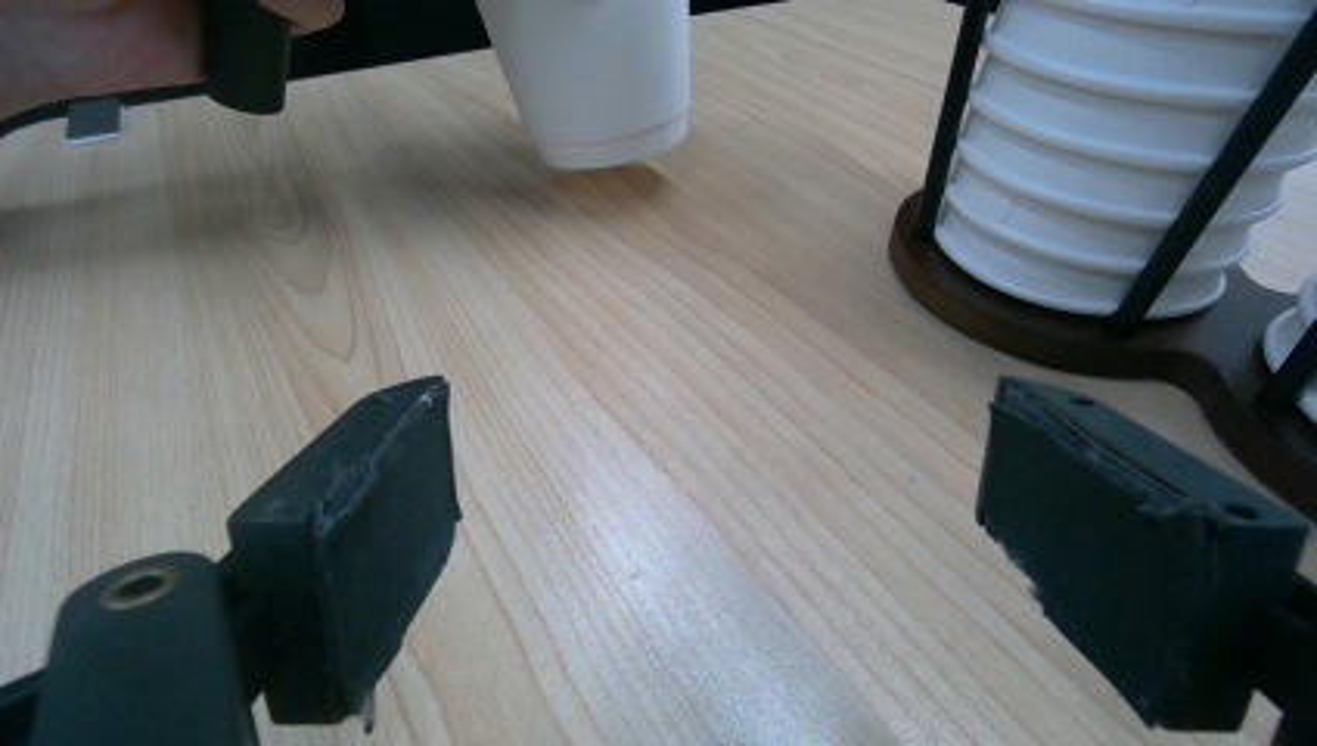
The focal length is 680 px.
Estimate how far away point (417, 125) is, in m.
0.326
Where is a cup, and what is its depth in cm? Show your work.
Pixel: (591, 54)
Edge pixels: (510, 85), (688, 85)
Span in the image = 688 − 510 = 178 px
True span ≈ 6.3 cm
Depth = focal length × true span / span in the image = 680 × 6.3 / 178 = 24.1 cm
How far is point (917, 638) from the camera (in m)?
0.133
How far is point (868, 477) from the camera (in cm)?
16.4
